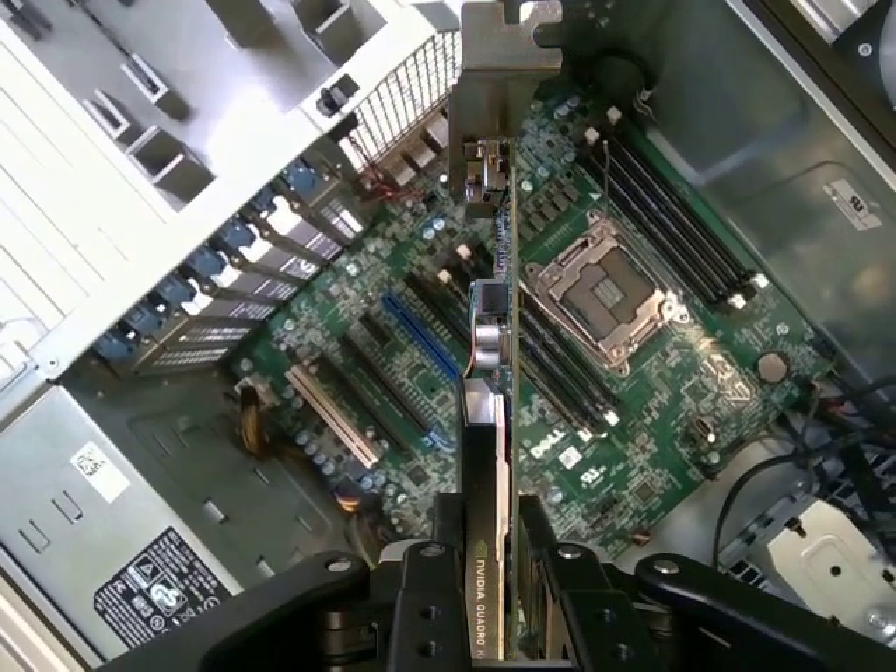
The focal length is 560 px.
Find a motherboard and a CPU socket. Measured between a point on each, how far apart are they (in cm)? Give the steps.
Motherboard: pixel (664, 350), depth ≈ 37.9 cm
CPU socket: pixel (598, 290), depth ≈ 37.8 cm
Offset across the image ≈ 6.2 cm
Depth offset = 37.9 - 37.8 = 0.1 cm
Total distance = sqrt(offset across the image^2 + depth offset^2) = sqrt(6.2^2 + 0.1^2) = 6.2 cm
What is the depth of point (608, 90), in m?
0.370
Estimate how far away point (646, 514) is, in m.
0.383
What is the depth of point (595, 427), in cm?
37.2
